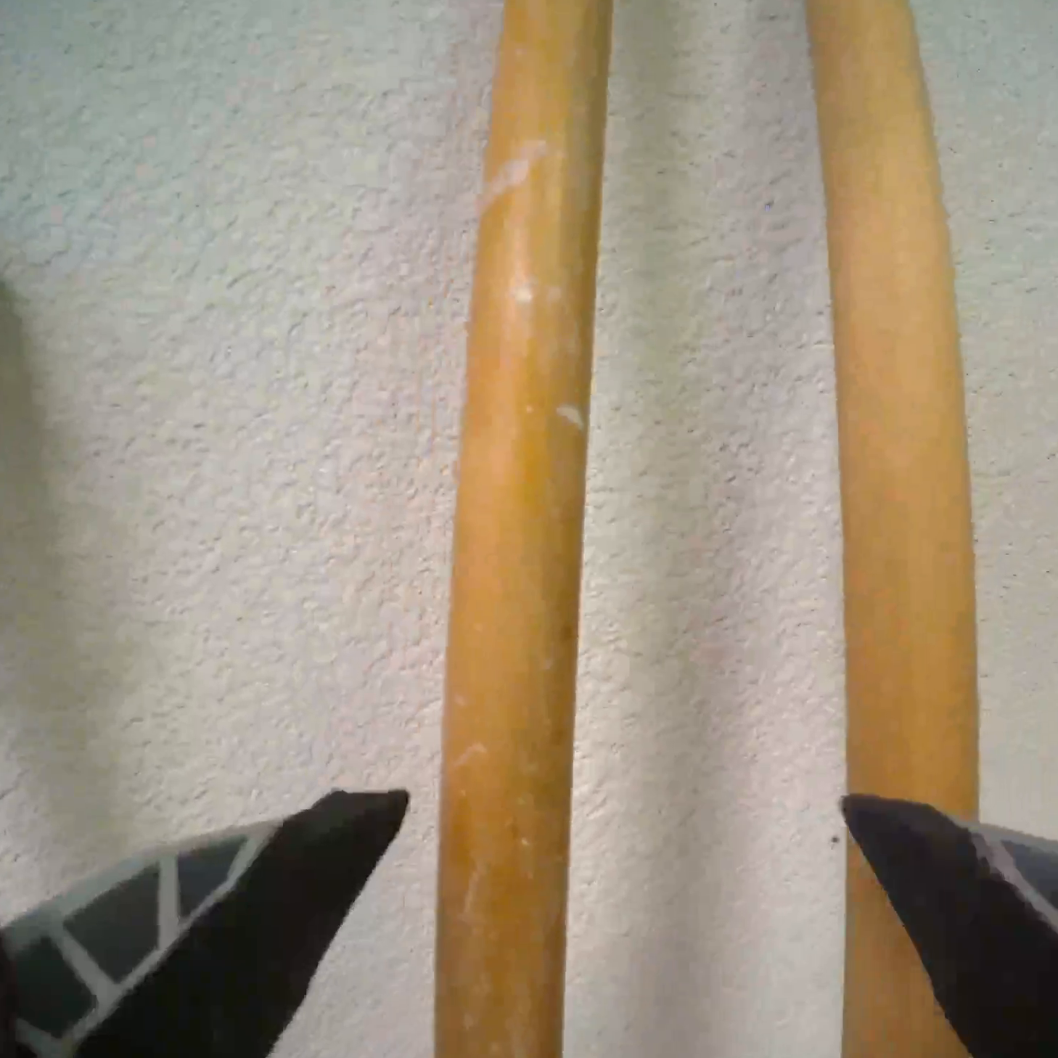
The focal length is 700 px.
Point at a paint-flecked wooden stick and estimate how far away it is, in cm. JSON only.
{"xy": [505, 805], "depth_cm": 10.8}
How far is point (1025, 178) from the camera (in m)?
0.233
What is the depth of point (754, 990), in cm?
25.7
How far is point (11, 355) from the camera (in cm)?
15.8
